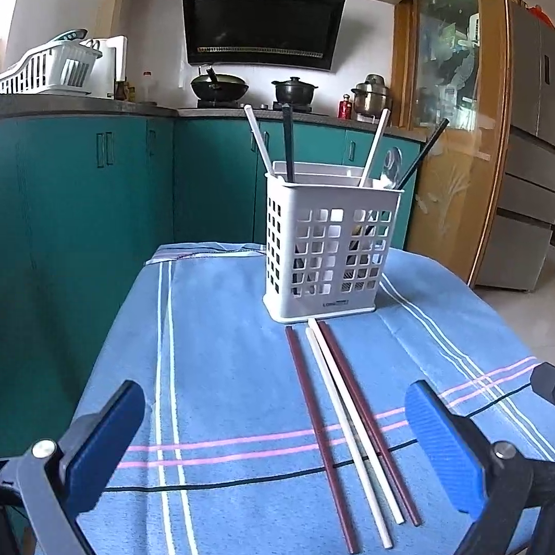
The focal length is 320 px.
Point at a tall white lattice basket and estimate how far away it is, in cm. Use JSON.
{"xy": [327, 234], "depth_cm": 32.2}
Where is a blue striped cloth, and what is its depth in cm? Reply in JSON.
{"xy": [214, 523], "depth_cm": 15.7}
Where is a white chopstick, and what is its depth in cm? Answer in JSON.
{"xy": [312, 340], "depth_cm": 33.4}
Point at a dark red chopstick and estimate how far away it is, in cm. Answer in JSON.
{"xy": [300, 368], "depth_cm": 29.5}
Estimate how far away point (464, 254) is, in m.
1.143
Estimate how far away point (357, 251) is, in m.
0.345
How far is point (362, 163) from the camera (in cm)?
148.8
